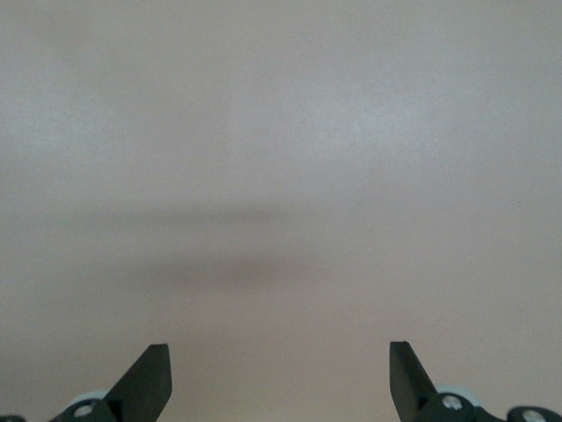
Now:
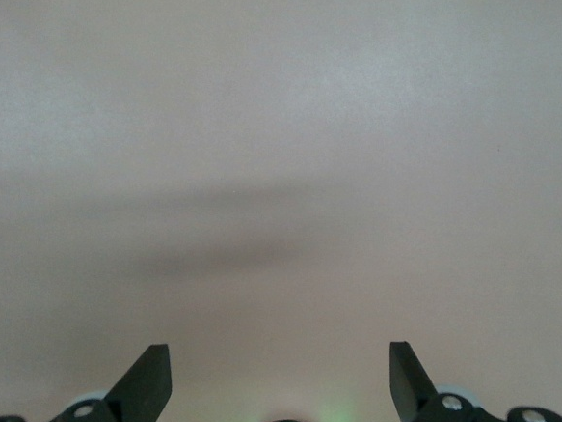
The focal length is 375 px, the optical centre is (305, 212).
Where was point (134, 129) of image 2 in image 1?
[145, 141]
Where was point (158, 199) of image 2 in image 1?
[164, 213]
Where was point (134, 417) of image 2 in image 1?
on the gripper
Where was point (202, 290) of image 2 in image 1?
[203, 307]
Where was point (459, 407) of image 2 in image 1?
on the gripper
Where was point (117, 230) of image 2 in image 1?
[118, 242]
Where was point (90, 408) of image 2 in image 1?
on the gripper
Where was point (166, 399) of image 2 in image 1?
on the gripper
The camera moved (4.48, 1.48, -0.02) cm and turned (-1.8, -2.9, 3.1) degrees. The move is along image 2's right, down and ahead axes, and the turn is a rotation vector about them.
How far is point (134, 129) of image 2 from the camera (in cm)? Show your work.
Match in image 1: (145, 141)
Lens distortion: small
Without the rotation = (145, 141) rotated by (1.8, 2.9, -3.1) degrees = (162, 138)
Parallax in x = 162 − 134 = 28 px
Pixels from centre = 162 − 305 = -143 px
Depth = (focal length × move right − pixels from centre × move ahead) ÷ parallax = (375 × 4.48 − (-143) × (-0.02)) ÷ 28 = (1680 − 2.86) ÷ 28 = 1677.14 ÷ 28 = 59.9 cm
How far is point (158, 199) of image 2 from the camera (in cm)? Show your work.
Match in image 1: (164, 213)
Lens distortion: small
Without the rotation = (164, 213) rotated by (1.8, 2.9, -3.1) degrees = (185, 208)
Parallax in x = 185 − 158 = 27 px
Pixels from centre = 185 − 305 = -120 px
Depth = (focal length × move right − pixels from centre × move ahead) ÷ parallax = (375 × 4.48 − (-120) × (-0.02)) ÷ 27 = (1680 − 2.4) ÷ 27 = 1677.6 ÷ 27 = 62.1 cm
